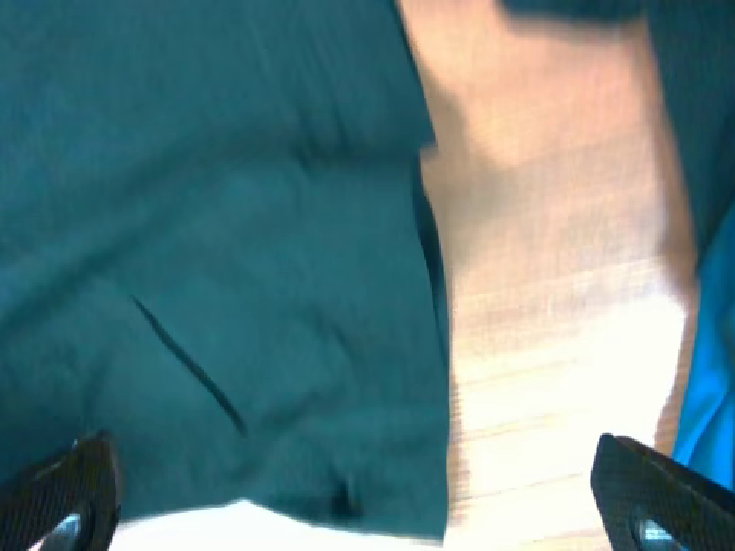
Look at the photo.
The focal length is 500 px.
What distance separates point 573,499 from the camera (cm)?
32.0 cm
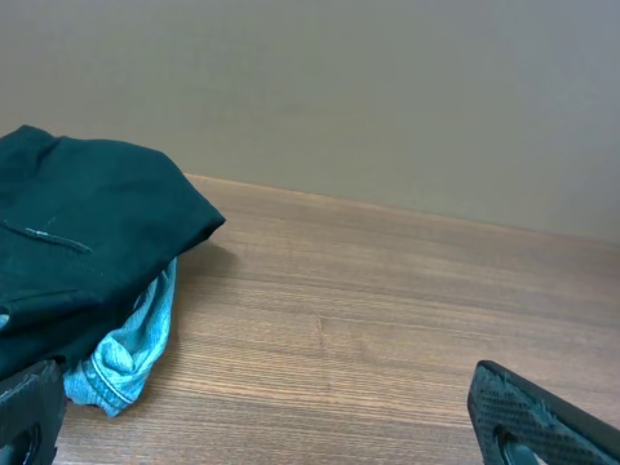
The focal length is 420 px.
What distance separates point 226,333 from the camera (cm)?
34.4 cm
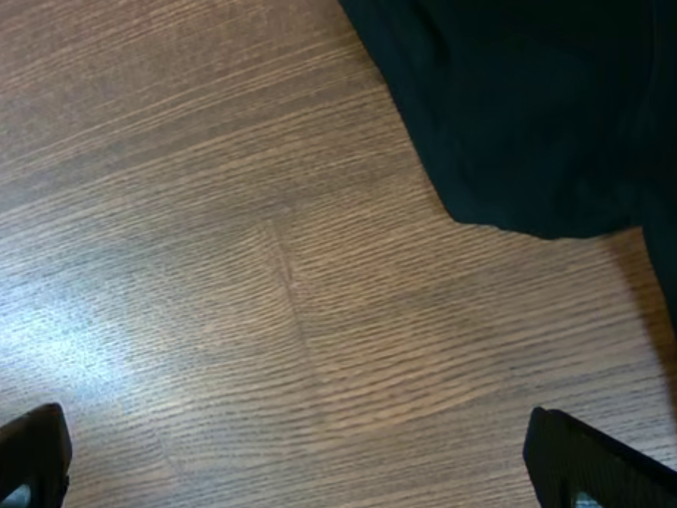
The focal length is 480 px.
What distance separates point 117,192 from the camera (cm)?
22.1 cm
